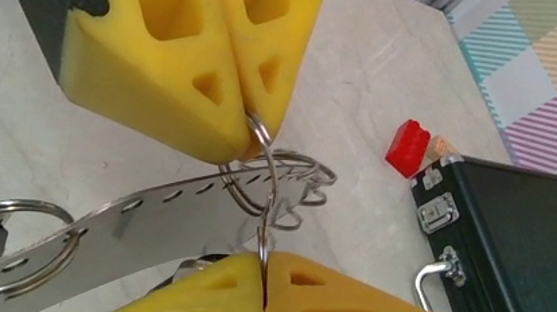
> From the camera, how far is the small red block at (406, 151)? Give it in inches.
21.7
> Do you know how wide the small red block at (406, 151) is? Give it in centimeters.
3.7
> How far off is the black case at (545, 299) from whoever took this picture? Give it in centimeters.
44.4
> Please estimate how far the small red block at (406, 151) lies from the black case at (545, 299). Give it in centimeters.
17.8
